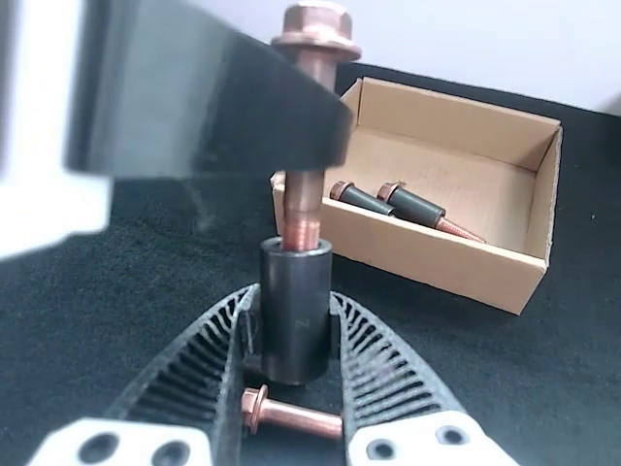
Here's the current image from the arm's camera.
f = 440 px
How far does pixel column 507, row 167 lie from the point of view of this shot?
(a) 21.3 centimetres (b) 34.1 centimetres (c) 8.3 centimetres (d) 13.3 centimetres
b
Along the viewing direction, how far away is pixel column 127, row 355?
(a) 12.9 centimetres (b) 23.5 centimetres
b
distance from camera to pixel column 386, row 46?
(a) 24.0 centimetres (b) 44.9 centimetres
b
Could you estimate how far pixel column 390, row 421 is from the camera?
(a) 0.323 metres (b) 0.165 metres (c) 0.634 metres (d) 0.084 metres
d
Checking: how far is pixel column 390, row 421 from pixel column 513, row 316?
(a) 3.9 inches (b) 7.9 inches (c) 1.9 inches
b
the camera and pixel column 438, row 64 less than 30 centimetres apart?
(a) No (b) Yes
a
